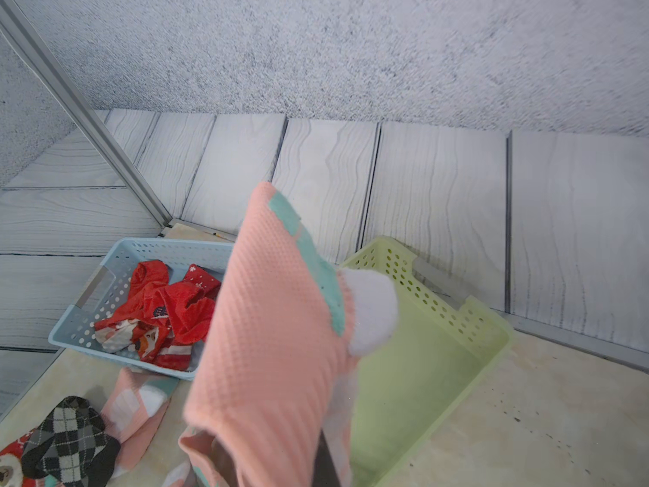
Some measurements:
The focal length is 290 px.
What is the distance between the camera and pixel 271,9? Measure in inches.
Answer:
13.4 inches
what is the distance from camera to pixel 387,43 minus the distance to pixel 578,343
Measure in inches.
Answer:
-3.5 inches
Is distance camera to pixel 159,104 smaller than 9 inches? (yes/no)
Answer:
No
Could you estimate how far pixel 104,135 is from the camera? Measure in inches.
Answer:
20.8 inches
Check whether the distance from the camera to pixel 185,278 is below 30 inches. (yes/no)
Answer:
Yes
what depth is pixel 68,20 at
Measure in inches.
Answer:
18.5 inches
